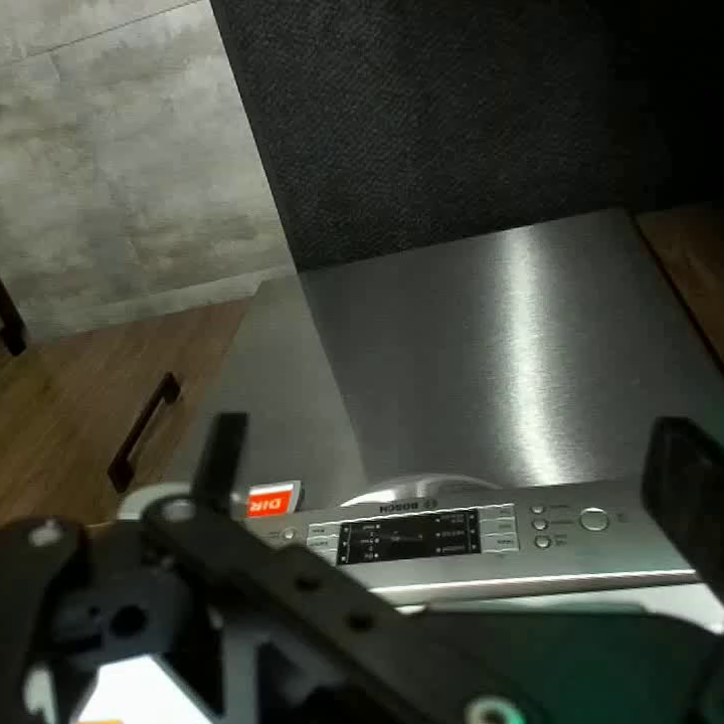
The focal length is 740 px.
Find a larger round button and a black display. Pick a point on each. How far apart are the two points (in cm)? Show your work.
Larger round button: at (594, 519), depth ~ 57.6 cm
Black display: at (428, 534), depth ~ 61.2 cm
Gap across the image ~ 12.5 cm
Depth gap = 61.2 - 57.6 = 3.6 cm
Straight-line distance = sqrt(gap across the image**2 + depth gap**2) = sqrt(12.5**2 + 3.6**2) = 13.0 cm
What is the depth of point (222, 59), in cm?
117.6
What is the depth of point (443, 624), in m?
0.09
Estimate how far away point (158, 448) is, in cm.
92.1
